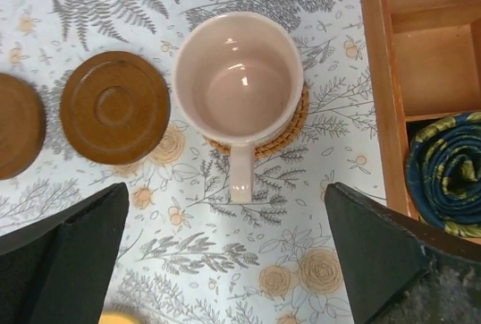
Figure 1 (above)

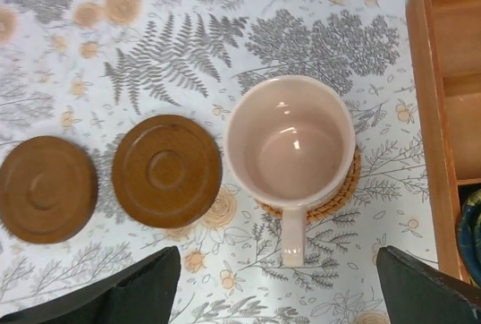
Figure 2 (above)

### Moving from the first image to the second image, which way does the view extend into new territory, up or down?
Up

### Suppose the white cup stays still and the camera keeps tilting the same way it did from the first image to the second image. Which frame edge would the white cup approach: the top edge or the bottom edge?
The bottom edge

